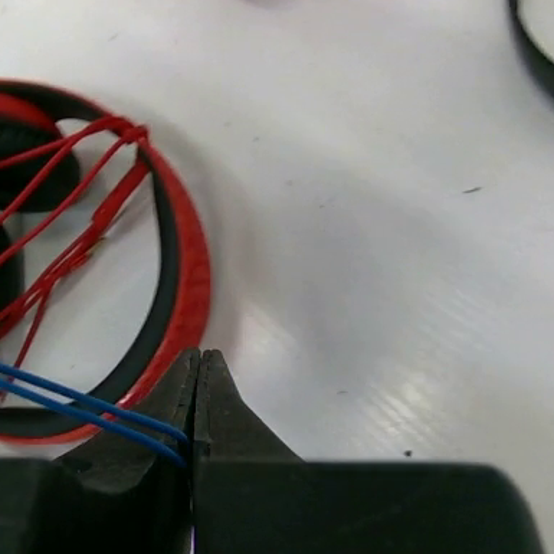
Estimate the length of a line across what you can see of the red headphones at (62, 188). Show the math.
True size ≈ 12.9 cm
Edge pixels: (9, 330), (94, 104)
Size in the image = √((94 − 9)² + (330 − 104)²) = 241 px
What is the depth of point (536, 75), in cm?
25.5
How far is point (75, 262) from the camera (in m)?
0.307
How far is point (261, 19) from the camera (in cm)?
32.8
